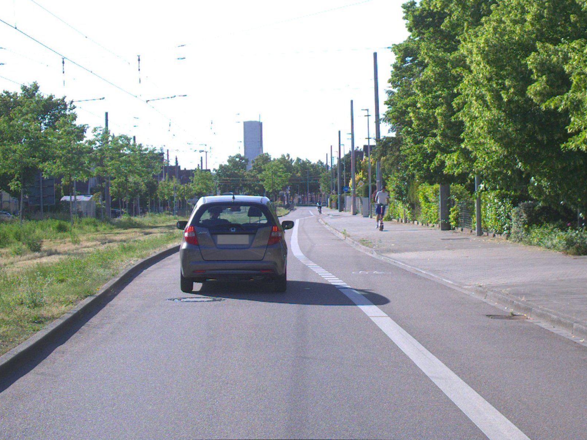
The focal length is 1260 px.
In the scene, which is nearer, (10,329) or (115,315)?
(10,329)

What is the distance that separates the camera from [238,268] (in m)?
18.5

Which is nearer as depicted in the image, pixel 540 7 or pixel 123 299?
pixel 123 299

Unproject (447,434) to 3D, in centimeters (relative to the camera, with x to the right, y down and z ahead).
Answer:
(98, 136, 804)

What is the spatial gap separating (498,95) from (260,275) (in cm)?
1330

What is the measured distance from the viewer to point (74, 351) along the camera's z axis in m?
12.1

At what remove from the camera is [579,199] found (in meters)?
30.1

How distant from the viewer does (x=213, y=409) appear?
29.2 ft

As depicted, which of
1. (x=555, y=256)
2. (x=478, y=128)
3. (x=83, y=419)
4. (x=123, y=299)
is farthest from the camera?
(x=478, y=128)

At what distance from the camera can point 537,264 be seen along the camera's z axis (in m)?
26.2

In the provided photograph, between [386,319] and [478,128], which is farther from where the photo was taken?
[478,128]

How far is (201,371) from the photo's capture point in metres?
10.8

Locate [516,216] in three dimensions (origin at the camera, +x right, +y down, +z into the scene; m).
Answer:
(6.55, -0.09, 37.02)

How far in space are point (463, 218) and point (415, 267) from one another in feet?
73.9

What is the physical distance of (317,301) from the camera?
1819 centimetres

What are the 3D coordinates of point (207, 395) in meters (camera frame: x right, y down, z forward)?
(-0.65, 1.31, 9.44)

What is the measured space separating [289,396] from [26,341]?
346 centimetres

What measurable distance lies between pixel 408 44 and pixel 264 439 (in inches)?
1522

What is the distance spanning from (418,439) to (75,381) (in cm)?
353

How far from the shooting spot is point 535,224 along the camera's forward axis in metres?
34.7

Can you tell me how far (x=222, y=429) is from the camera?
8.19 meters

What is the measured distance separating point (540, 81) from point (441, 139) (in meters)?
9.96

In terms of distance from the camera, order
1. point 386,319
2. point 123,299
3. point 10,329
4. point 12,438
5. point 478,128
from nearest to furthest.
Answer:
1. point 12,438
2. point 10,329
3. point 386,319
4. point 123,299
5. point 478,128
